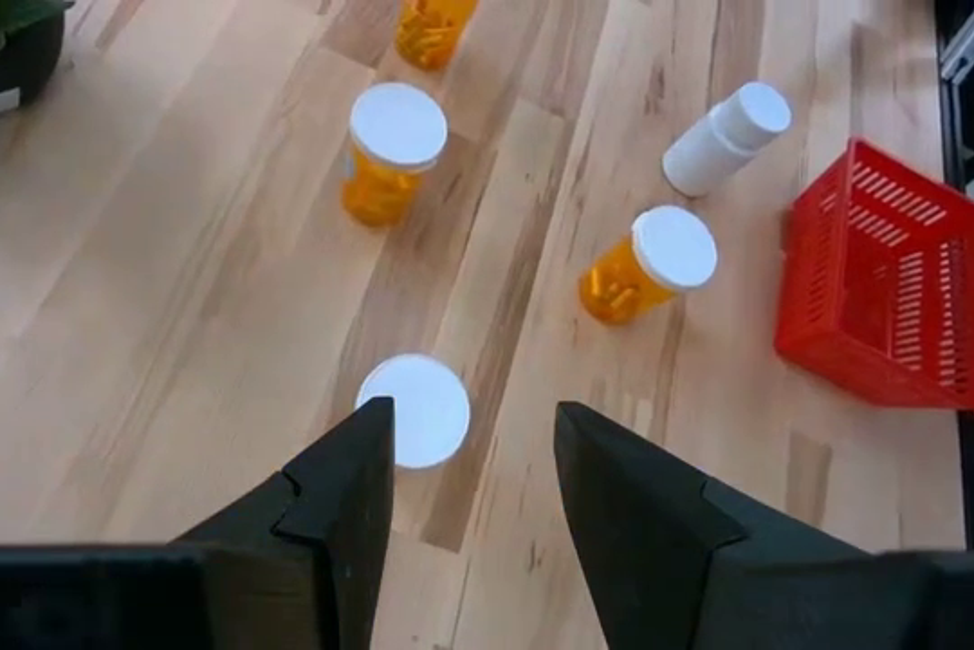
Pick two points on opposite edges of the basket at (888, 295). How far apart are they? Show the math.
True size ≈ 15.9 cm
Edge pixels: (883, 405), (901, 163)
Size in pixels = √((901 − 883)² + (405 − 163)²) = 243 px
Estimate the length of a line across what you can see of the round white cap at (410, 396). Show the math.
True size ≈ 4.5 cm
Edge pixels: (385, 361), (452, 455)
Size in pixels = √((452 − 385)² + (455 − 361)²) = 115 px
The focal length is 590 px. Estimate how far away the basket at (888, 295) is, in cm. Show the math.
Distance from the camera = focal length × true size / size in pixels = 590 × 15.9 / 243 = 38.6 cm
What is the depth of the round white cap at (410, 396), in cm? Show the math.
Distance from the camera = focal length × true size / size in pixels = 590 × 4.5 / 115 = 23.1 cm
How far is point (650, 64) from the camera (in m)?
0.43
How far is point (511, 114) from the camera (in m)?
0.38
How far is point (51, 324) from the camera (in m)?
0.26
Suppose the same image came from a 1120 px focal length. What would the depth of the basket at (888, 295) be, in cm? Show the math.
Distance from the camera = focal length × true size / size in pixels = 1120 × 15.9 / 243 = 73.3 cm
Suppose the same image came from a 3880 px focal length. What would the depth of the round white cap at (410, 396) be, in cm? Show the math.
Distance from the camera = focal length × true size / size in pixels = 3880 × 4.5 / 115 = 151.8 cm
